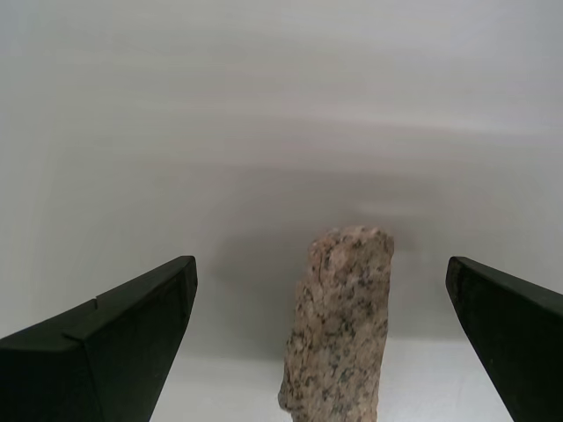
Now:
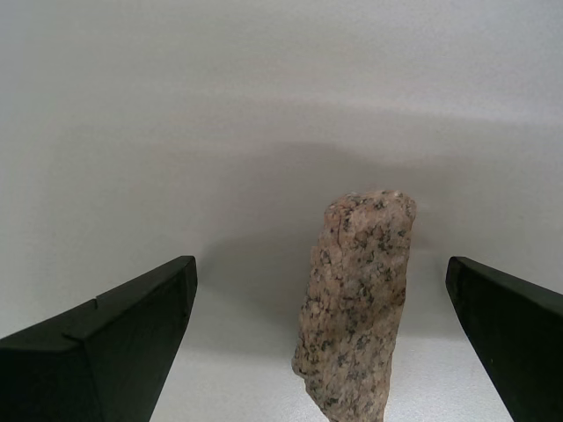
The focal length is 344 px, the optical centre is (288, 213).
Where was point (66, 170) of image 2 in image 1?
[58, 207]
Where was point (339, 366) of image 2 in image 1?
[324, 400]
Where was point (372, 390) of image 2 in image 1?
[358, 421]
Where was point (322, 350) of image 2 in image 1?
[306, 386]
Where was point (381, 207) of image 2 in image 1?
[359, 246]
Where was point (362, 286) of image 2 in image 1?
[344, 321]
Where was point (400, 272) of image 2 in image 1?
[381, 304]
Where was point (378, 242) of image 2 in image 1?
[358, 278]
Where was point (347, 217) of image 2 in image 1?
[328, 256]
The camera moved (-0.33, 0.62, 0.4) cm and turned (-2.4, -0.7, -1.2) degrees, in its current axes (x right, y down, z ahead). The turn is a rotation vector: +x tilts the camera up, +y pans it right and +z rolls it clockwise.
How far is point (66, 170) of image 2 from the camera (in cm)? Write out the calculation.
Match in image 1: (58, 207)
Lens distortion: small
With the camera's turn undone = (58, 207) rotated by (2.4, 0.7, 1.2) degrees = (64, 188)
Shift in y = 188 - 170 = 18 px
Pixels from centre = 188 - 213 = -25 px
Depth = (focal length × move down - pixels from centre × move ahead) / shift = (344 × 0.62 - (-25) × 0.4) / 18 = (213.28 - (-10)) / 18 = 223.28 / 18 = 12.4 cm
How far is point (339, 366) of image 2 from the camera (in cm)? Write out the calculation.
Match in image 1: (324, 400)
Lens distortion: small
With the camera's turn undone = (324, 400) rotated by (2.4, 0.7, 1.2) degrees = (324, 383)
Shift in y = 383 - 366 = 17 px
Pixels from centre = 383 - 213 = 170 px
Depth = (focal length × move down - pixels from centre × move ahead) / shift = (344 × 0.62 - 170 × 0.4) / 17 = (213.28 - 68) / 17 = 145.28 / 17 = 8.5 cm
